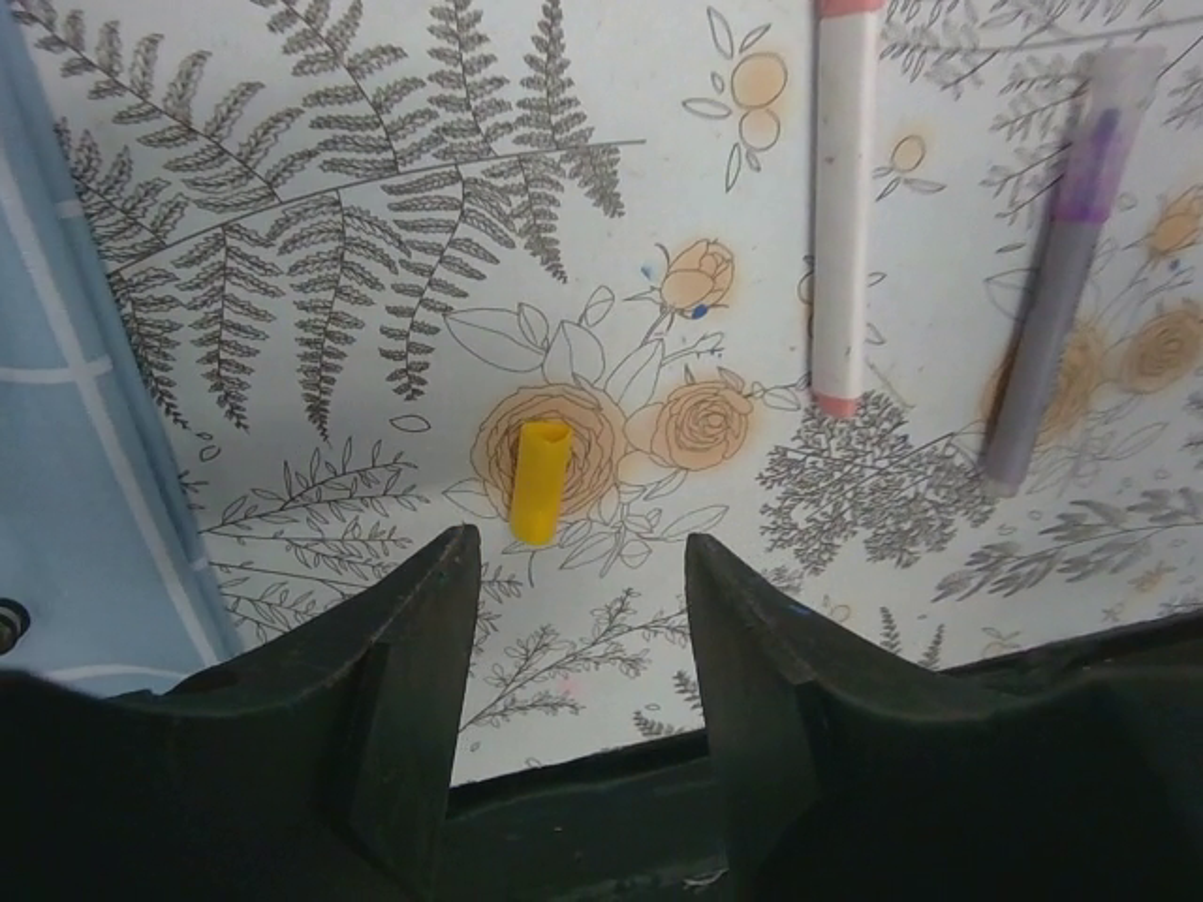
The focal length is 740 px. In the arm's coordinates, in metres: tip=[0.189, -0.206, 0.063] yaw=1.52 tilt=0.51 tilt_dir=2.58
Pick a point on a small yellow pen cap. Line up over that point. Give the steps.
Small yellow pen cap: at (546, 442)
Spot straight below the gripper: (542, 469)
Error right in the picture: about 0.002 m
Error up in the picture: about 0.007 m
Picture right, in the arm's axes = (cos(yaw), sin(yaw)) = (cos(1.52), sin(1.52)) = (0.051, 0.999)
Picture up, in the arm's axes = (-sin(yaw), cos(yaw)) = (-0.999, 0.051)
Move = error right * picture right + error up * picture up = 0.002 * (0.051, 0.999) + 0.007 * (-0.999, 0.051) = (-0.007, 0.002) m
New position = tip + move = (0.189, -0.206) + (-0.007, 0.002) = (0.182, -0.204) m
Distance to move = sqrt((-0.007)^2 + 0.002^2) = 0.007 m
Already lined up (within 0.02 m)? 0.007 < 0.02, so yes
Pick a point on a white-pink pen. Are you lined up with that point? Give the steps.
White-pink pen: at (837, 380)
Spot straight below the gripper: (542, 469)
Error right in the picture: about 0.076 m
Error up in the picture: about 0.018 m
Picture right, in the arm's axes = (cos(yaw), sin(yaw)) = (cos(1.52), sin(1.52)) = (0.051, 0.999)
Picture up, in the arm's axes = (-sin(yaw), cos(yaw)) = (-0.999, 0.051)
Move = error right * picture right + error up * picture up = 0.076 * (0.051, 0.999) + 0.018 * (-0.999, 0.051) = (-0.014, 0.077) m
New position = tip + move = (0.189, -0.206) + (-0.014, 0.077) = (0.175, -0.129) m
Distance to move = sqrt((-0.014)^2 + 0.077^2) = 0.078 m
Lined up (within 0.02 m)? 0.078 >= 0.02, so no
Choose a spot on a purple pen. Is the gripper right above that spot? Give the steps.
Purple pen: at (1124, 70)
Spot straight below the gripper: (542, 469)
Error right in the picture: about 0.145 m
Error up in the picture: about 0.089 m
Picture right, in the arm's axes = (cos(yaw), sin(yaw)) = (cos(1.52), sin(1.52)) = (0.051, 0.999)
Picture up, in the arm's axes = (-sin(yaw), cos(yaw)) = (-0.999, 0.051)
Move = error right * picture right + error up * picture up = 0.145 * (0.051, 0.999) + 0.089 * (-0.999, 0.051) = (-0.082, 0.149) m
New position = tip + move = (0.189, -0.206) + (-0.082, 0.149) = (0.107, -0.057) m
Distance to move = sqrt((-0.082)^2 + 0.149^2) = 0.170 m
Lined up (within 0.02 m)? 0.170 >= 0.02, so no
